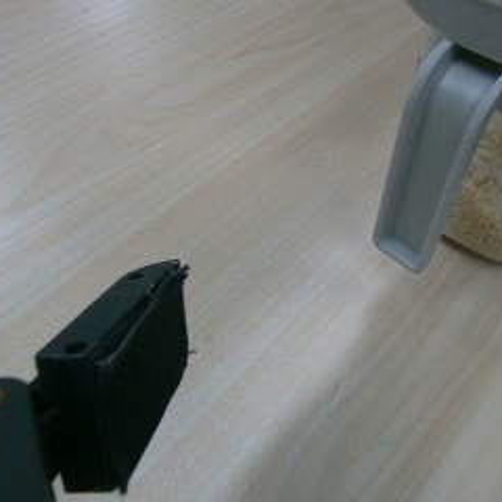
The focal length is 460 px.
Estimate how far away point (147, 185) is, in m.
0.214
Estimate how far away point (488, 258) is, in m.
0.193
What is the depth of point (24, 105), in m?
0.249
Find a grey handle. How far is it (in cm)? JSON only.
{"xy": [459, 86], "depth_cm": 11.9}
